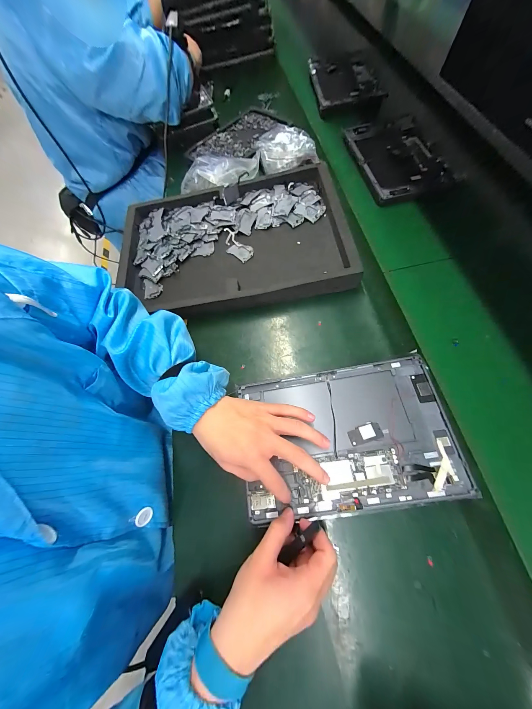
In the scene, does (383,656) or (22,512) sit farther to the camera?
(383,656)

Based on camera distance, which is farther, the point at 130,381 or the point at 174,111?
the point at 174,111

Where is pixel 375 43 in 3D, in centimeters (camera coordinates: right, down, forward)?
(34.0, -97.2, 73.7)

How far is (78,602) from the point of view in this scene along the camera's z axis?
0.200 m

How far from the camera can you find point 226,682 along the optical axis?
0.194 m

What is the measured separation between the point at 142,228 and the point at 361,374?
20.54 inches

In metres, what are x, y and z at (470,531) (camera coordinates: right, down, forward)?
(0.233, 0.202, 0.269)

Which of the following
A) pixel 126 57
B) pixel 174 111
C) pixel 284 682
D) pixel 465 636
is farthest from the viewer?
pixel 174 111

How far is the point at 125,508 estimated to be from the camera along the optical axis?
24.7 cm

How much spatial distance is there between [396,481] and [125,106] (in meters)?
0.879

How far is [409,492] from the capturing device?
26.6 cm

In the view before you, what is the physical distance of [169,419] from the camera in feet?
0.832

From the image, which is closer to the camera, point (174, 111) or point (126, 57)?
point (126, 57)

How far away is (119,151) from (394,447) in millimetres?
920

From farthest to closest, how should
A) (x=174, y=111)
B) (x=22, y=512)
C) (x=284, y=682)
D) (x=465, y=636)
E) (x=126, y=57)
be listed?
(x=174, y=111), (x=126, y=57), (x=284, y=682), (x=465, y=636), (x=22, y=512)

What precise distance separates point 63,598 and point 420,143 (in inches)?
36.27

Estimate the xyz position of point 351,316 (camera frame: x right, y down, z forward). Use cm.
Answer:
(14.0, -6.3, 39.0)

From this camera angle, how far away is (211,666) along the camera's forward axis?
0.657ft

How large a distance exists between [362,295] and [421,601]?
1.284 ft

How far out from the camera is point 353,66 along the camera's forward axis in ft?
2.240

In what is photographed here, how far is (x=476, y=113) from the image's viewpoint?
53.2cm

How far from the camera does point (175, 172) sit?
0.586 m

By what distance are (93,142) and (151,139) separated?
0.155 m
